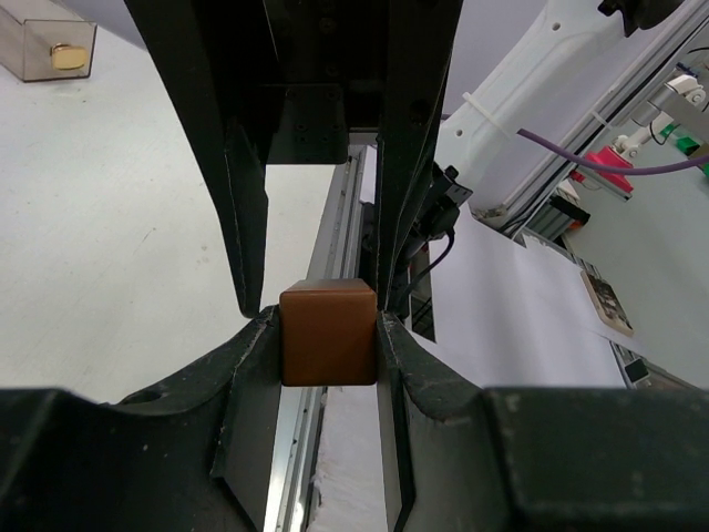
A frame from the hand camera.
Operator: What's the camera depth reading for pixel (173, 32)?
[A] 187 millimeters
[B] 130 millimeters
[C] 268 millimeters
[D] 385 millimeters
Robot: [B]
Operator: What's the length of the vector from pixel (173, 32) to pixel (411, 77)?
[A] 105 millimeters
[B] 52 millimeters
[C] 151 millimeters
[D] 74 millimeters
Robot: [D]
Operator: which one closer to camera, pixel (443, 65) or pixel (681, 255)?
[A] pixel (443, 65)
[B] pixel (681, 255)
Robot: [A]
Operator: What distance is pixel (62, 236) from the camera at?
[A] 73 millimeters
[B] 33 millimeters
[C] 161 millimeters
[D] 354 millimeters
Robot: [D]
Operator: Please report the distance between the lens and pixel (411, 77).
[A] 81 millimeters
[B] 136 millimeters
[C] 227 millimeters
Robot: [B]
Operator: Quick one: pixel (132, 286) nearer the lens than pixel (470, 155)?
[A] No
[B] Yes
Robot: [B]
